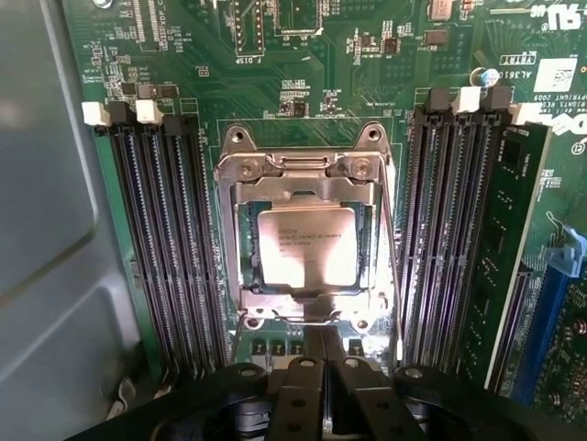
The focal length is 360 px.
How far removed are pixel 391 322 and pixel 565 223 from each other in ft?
0.295

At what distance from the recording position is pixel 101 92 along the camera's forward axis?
0.485 feet

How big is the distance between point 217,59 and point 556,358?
7.84 inches

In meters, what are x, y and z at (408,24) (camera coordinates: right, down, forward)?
(0.042, -0.073, 0.131)

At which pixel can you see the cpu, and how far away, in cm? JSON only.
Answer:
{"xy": [307, 245], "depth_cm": 16.0}

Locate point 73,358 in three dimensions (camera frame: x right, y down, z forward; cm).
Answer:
(-9.1, 5.6, 14.9)

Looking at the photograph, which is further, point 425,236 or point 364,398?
point 425,236

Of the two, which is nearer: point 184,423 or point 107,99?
point 184,423

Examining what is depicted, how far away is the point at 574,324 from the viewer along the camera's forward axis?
0.497 feet

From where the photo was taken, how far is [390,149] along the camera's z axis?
0.488ft

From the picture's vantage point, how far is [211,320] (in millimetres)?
187

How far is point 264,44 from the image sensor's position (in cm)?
13.7

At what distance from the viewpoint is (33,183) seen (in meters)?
0.126

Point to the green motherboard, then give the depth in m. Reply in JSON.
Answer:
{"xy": [275, 84], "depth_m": 0.142}

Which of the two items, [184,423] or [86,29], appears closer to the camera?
[184,423]

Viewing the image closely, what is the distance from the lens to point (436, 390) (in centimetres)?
9.1

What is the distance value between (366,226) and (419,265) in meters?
0.033

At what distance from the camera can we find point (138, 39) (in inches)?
5.47

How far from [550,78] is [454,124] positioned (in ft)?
0.140
